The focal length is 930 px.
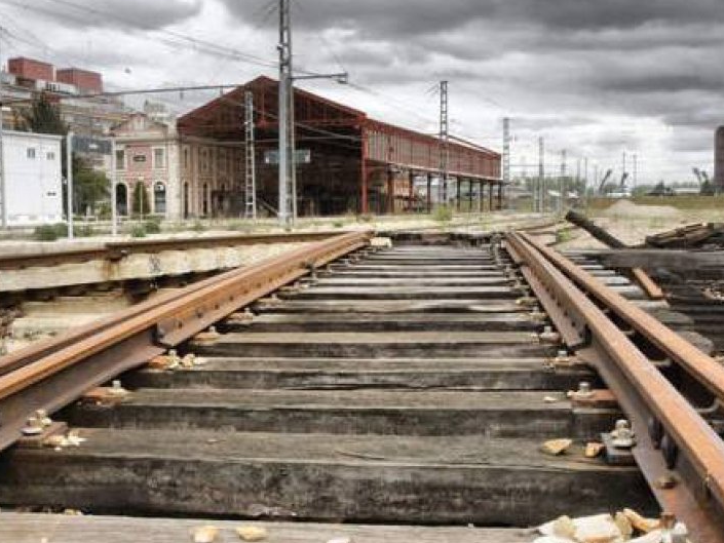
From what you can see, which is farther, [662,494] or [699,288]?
[699,288]

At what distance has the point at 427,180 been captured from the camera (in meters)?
75.6

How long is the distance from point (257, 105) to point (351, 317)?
55.8 metres

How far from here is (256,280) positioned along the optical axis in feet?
22.9

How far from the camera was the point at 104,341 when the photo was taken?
3.79 metres

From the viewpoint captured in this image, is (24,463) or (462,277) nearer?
(24,463)

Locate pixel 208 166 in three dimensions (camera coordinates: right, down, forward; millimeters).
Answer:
(-11426, -7828, 68726)

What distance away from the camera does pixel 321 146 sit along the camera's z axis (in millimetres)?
66744

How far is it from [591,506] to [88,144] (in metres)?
21.3

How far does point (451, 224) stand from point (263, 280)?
27566mm

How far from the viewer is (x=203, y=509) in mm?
2556

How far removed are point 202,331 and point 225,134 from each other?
61.2 meters

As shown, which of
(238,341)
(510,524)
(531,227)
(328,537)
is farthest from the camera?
(531,227)

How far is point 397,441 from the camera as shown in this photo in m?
2.89

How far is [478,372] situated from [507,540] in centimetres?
181

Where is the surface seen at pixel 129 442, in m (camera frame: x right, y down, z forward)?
(-0.72, 0.53, 2.83)

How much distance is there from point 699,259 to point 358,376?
8576mm

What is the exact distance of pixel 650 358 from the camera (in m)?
4.04

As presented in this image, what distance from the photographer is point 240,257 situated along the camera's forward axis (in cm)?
1570

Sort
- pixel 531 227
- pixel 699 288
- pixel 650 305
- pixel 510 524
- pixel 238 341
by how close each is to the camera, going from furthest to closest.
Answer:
1. pixel 531 227
2. pixel 699 288
3. pixel 650 305
4. pixel 238 341
5. pixel 510 524

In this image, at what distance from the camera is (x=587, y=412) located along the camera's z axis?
3.17 meters

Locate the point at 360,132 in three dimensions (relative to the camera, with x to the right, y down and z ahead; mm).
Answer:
(-97, -8488, 57148)

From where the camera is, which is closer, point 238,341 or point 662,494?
point 662,494
